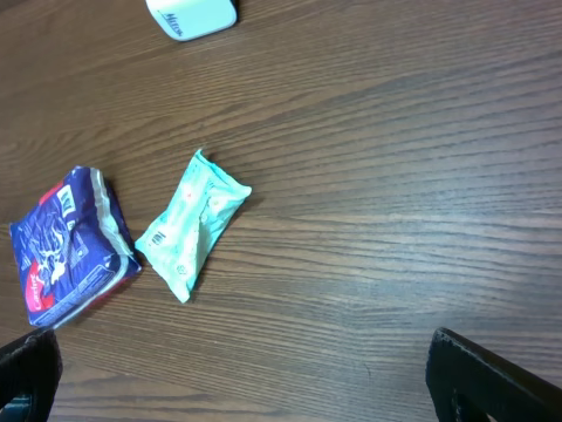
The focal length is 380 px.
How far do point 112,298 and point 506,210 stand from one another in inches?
14.81

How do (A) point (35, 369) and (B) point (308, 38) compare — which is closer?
(A) point (35, 369)

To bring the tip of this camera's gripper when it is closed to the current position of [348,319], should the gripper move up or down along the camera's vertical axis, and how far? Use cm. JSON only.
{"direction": "down", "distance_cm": 5.3}

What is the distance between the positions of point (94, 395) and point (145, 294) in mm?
123

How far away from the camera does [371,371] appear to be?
0.300 meters

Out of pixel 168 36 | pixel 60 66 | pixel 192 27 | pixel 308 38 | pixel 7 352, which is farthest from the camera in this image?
pixel 60 66

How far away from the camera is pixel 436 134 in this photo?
31.7 centimetres

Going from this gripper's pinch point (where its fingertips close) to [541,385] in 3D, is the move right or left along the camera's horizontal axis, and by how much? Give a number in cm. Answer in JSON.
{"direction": "right", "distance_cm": 5.4}

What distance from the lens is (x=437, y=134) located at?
31.7 cm

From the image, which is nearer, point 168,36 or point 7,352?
point 7,352

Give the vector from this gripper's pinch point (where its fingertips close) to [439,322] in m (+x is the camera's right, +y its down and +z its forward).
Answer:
(0.125, 0.047, 0.196)

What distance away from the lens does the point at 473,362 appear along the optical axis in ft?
0.262

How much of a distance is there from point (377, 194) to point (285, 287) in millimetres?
112

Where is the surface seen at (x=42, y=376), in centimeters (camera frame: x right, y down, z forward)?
(-5.5, 3.9, 8.3)

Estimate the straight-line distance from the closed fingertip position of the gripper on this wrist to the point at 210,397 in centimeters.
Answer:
28.6

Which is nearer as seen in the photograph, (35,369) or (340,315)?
(35,369)

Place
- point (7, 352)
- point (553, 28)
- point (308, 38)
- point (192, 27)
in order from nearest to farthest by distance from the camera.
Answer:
point (7, 352), point (553, 28), point (308, 38), point (192, 27)

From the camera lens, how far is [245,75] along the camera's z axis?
1.296ft

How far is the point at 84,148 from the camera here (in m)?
0.463

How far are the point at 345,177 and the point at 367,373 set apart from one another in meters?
0.158

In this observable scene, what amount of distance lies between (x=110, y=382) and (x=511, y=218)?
1.297 feet

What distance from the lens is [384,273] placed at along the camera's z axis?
0.310 m

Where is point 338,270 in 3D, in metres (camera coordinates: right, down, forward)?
(0.047, 0.049, 0.323)

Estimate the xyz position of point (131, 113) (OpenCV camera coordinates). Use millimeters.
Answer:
(-182, -119, 445)

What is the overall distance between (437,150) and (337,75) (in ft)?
0.373

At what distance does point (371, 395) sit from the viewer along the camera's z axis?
29.6 cm

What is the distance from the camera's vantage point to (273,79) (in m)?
0.382
